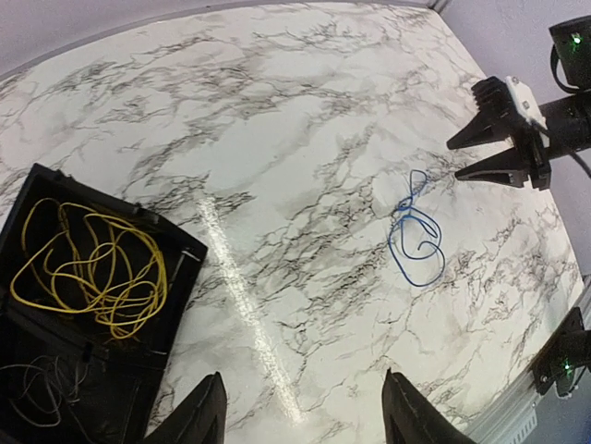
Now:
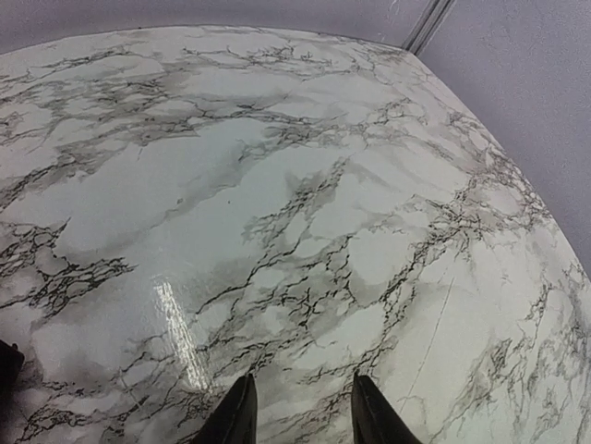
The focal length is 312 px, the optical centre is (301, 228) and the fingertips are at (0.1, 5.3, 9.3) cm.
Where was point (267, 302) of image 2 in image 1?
[327, 213]
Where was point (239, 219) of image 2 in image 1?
[310, 166]
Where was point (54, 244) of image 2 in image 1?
[203, 187]
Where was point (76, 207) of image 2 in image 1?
[212, 163]
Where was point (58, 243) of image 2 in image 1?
[206, 186]
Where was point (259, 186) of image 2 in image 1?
[321, 145]
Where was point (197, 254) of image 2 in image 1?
[289, 188]
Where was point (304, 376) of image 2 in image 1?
[346, 253]
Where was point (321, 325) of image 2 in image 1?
[355, 227]
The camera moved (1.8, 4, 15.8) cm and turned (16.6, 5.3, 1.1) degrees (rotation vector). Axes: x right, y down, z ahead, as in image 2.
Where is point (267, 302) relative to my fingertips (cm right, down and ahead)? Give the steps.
In image 1: (327, 213)
Lens distortion: small
With the camera's turn undone = (327, 213) rotated by (-16.6, -5.3, -1.1) degrees = (299, 305)
Shift in x = 299 - 267 = 32 px
Pixels from centre = 299 - 301 = -2 px
Depth = (focal length * move right - pixels from centre * move ahead) / shift = (312 * 1.8 - (-2) * 15.8) / 32 = (561.6 - (-31.6)) / 32 = 593.2 / 32 = 18.5 cm
Right of the camera = (x - centre x) * depth / focal length = (267 - 301) * 18.5 / 312 = -2.0 cm
Down from the camera = (y - centre y) * depth / focal length = (302 - 228) * 18.5 / 312 = 4.4 cm
Offset = (right, down, depth) - fingertips = (-2.0, 4.4, 18.5) - (0.1, 5.3, 9.3) = (-2.1, -0.9, 9.2) cm
Would closing now pinch that exact spot? no
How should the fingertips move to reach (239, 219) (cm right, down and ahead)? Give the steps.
In image 1: (310, 166)
Lens distortion: small
With the camera's turn undone = (310, 166) rotated by (-16.6, -5.3, -1.1) degrees = (281, 257)
Shift in x = 281 - 239 = 42 px
Pixels from centre = 281 - 301 = -20 px
Depth = (focal length * move right - pixels from centre * move ahead) / shift = (312 * 1.8 - (-20) * 15.8) / 42 = (561.6 - (-316)) / 42 = 877.6 / 42 = 20.9 cm
Right of the camera = (x - centre x) * depth / focal length = (239 - 301) * 20.9 / 312 = -4.2 cm
Down from the camera = (y - centre y) * depth / focal length = (219 - 228) * 20.9 / 312 = -0.6 cm
Offset = (right, down, depth) - fingertips = (-4.2, -0.6, 20.9) - (0.1, 5.3, 9.3) = (-4.3, -5.9, 11.6) cm
Would closing now pinch that exact spot? no
